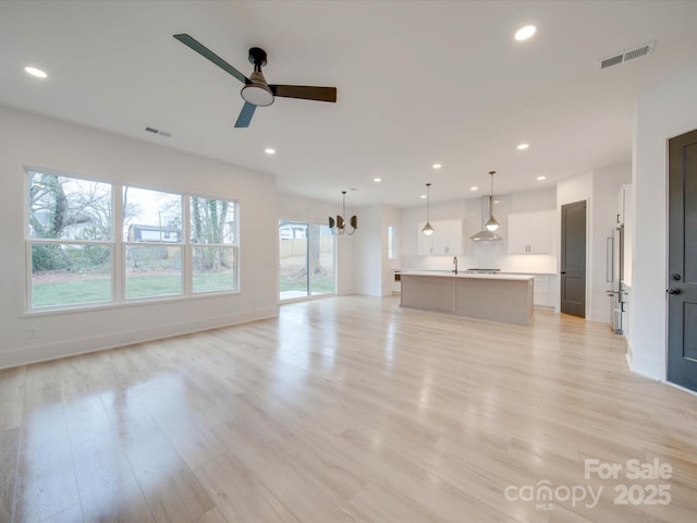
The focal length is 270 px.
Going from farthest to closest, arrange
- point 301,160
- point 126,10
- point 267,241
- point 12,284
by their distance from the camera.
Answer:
point 267,241 > point 301,160 > point 12,284 > point 126,10

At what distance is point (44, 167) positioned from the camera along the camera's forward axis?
3504mm

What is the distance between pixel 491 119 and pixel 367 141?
5.64ft

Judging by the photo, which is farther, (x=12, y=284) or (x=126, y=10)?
(x=12, y=284)

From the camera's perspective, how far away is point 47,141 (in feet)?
11.5

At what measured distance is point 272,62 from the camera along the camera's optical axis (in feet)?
8.22

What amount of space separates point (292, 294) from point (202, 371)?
514 cm

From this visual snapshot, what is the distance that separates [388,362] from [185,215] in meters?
4.34

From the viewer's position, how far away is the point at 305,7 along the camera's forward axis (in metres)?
1.93

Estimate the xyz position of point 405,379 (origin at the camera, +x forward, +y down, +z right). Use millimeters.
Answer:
(2920, 1292, 625)

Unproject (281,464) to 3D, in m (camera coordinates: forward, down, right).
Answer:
(1.74, 1.32, -0.44)

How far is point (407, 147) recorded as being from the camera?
4.43 meters

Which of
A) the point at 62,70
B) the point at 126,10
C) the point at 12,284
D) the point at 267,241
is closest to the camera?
the point at 126,10

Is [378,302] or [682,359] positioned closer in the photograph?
[682,359]

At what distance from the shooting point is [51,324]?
11.6ft

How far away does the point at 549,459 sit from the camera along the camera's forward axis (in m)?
1.77

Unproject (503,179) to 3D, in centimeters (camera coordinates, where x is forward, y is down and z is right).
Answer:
(615, -189, 358)

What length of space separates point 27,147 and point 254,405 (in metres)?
4.35

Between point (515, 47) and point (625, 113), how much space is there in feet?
7.65

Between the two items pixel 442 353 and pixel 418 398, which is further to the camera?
pixel 442 353

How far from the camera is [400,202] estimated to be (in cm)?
886

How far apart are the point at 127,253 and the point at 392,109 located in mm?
4485

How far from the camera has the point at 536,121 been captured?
11.6ft
